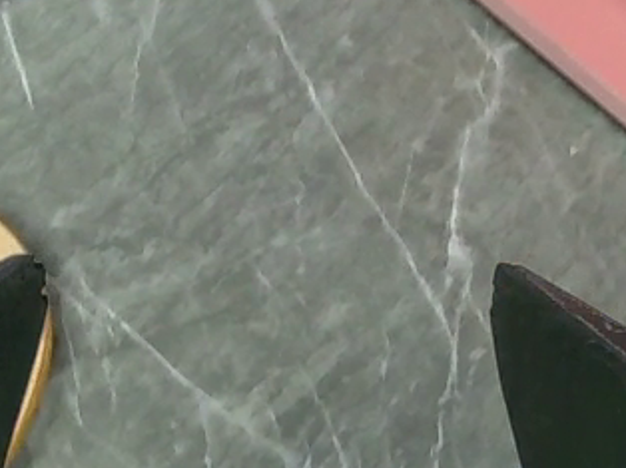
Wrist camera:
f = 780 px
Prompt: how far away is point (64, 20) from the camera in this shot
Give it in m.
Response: 0.442 m or so.

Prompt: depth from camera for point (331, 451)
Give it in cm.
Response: Close to 37.7 cm.

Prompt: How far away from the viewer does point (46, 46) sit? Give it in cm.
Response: Its depth is about 43.4 cm.

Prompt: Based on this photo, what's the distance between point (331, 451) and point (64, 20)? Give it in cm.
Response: Straight line: 28.0 cm.

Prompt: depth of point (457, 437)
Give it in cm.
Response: It's 38.9 cm away.

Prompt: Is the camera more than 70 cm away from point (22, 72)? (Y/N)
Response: N

